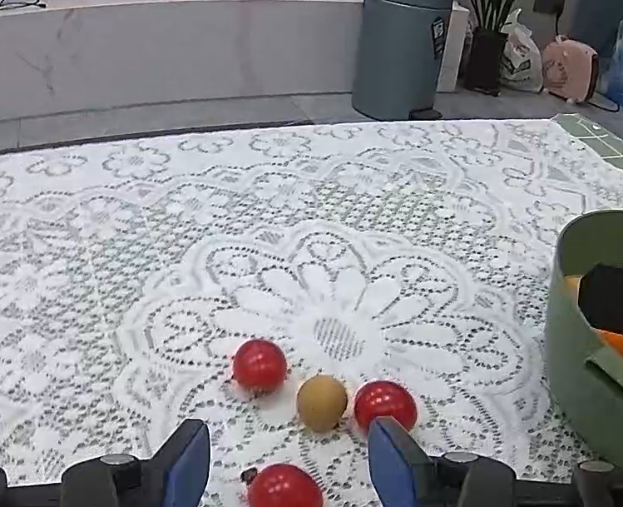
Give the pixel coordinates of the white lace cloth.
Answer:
(36, 312)

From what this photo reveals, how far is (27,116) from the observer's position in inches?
61.60

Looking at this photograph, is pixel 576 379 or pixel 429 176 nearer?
pixel 576 379

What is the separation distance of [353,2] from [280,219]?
4.861 ft

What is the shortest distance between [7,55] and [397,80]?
42.54 inches

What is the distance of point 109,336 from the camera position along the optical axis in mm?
346

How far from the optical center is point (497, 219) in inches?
20.22

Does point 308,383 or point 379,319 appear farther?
point 379,319

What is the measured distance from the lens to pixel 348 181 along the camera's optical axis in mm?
535

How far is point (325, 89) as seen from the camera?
189.0 centimetres

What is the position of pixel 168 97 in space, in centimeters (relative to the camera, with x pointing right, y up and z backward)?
(-40.6, 44.8, -171.0)

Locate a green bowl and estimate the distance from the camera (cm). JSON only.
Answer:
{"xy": [600, 395], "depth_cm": 26.8}

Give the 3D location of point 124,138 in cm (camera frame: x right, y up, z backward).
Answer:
(-48.2, 30.1, -154.3)

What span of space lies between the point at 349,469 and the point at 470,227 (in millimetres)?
266

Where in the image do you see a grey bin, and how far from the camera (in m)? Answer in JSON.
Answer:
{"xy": [402, 48], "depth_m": 1.663}

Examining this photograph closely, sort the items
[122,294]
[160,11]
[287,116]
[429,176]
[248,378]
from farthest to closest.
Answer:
[287,116] → [160,11] → [429,176] → [122,294] → [248,378]

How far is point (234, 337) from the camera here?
358 millimetres

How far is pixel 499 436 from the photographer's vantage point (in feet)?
1.03

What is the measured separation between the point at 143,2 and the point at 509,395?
1523 mm

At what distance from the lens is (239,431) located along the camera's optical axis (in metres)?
0.30
